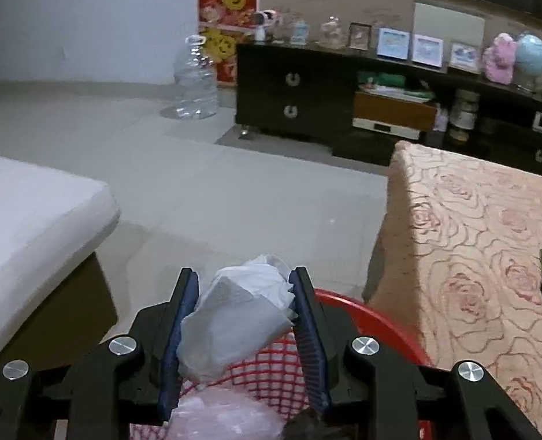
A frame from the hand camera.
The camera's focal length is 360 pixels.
<question>I want to know how far the crumpled white tissue @ (237,323) is from the surface at (74,48).</question>
<answer>2.63 m</answer>
<question>I want to know how far the surface at (138,390) is from the surface at (347,239).</question>
<answer>1.03 m</answer>
<question>I want to know how far the surface at (381,156) is from the surface at (162,52).</question>
<answer>1.40 m</answer>
